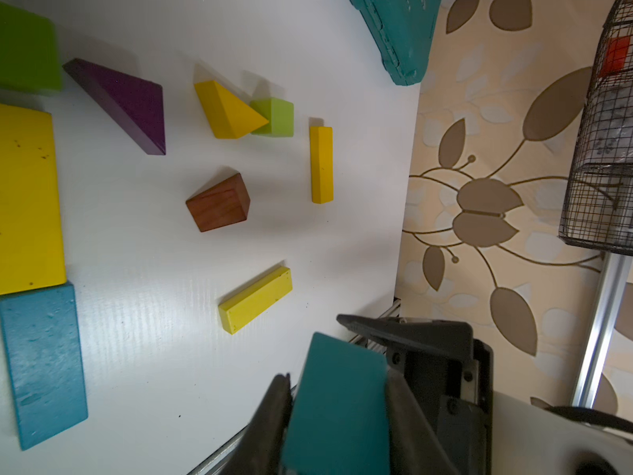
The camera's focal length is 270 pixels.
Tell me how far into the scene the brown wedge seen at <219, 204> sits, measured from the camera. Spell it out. Twenty-three centimetres
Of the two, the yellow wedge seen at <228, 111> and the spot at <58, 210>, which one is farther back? The yellow wedge seen at <228, 111>
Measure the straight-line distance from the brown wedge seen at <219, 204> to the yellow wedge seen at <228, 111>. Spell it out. Seven centimetres
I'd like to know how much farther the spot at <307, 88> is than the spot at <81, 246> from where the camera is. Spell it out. Thirteen centimetres
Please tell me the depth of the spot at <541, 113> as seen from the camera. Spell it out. Fifty centimetres
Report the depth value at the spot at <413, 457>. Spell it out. Six centimetres
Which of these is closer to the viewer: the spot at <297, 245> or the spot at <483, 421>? The spot at <483, 421>
